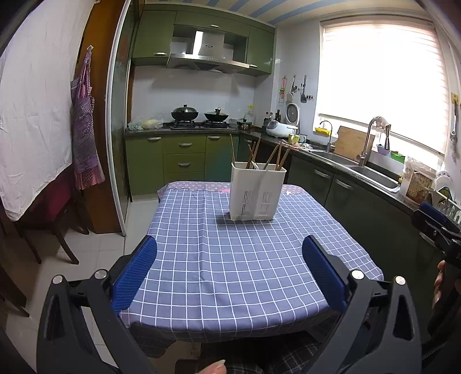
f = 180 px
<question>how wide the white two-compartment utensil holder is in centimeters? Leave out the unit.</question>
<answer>14.0</answer>
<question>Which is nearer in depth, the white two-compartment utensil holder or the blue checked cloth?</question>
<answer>blue checked cloth</answer>
